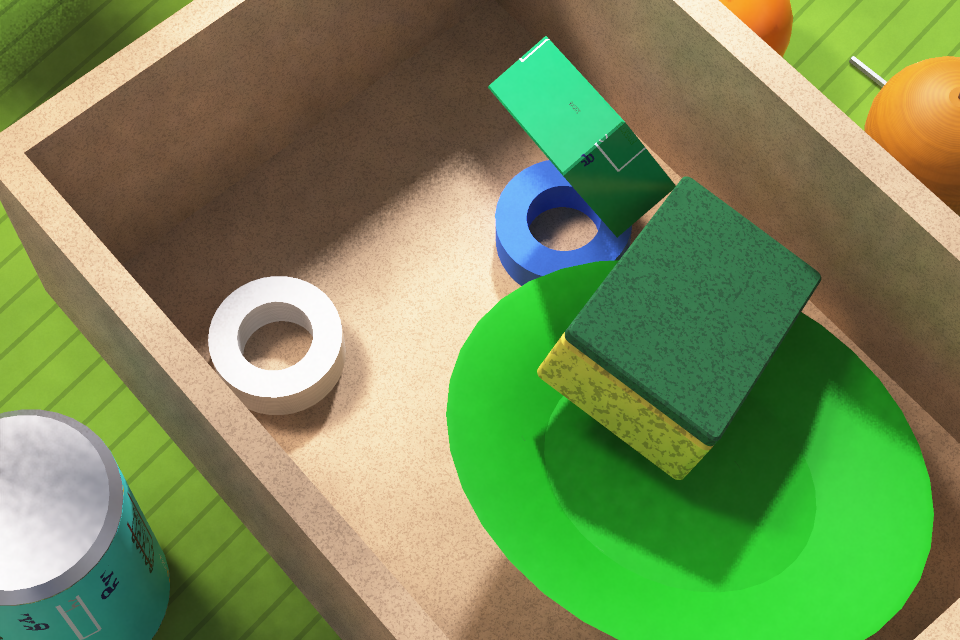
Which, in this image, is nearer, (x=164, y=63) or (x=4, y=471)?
(x=4, y=471)

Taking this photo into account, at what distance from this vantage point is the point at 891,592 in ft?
2.262

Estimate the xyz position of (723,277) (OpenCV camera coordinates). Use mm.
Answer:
(93, -16, 725)

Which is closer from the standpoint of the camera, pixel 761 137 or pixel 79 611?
pixel 79 611

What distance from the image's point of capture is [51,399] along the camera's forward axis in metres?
0.813

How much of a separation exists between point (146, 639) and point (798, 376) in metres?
0.279

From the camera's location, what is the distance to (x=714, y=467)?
0.728m

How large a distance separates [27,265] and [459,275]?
0.191m

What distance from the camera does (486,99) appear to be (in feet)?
2.855

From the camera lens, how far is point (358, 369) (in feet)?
2.667

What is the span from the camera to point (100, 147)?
760 millimetres

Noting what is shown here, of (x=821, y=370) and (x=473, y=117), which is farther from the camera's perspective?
(x=473, y=117)

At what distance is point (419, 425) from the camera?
80.1 centimetres

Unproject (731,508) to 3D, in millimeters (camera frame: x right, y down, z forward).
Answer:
(94, 71, 716)

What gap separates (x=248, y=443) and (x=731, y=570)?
0.182m

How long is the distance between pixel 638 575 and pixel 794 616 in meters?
0.057

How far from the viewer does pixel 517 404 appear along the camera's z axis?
28.25 inches
